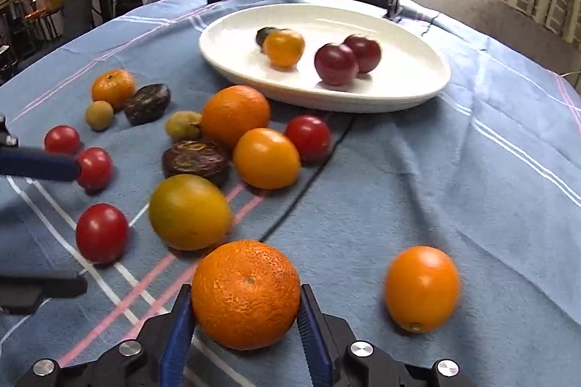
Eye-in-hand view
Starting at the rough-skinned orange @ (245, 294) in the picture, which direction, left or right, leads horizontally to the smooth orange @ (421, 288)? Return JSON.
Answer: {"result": "right"}
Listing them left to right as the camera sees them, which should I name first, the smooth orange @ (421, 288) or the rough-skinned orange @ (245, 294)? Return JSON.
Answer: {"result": "the rough-skinned orange"}
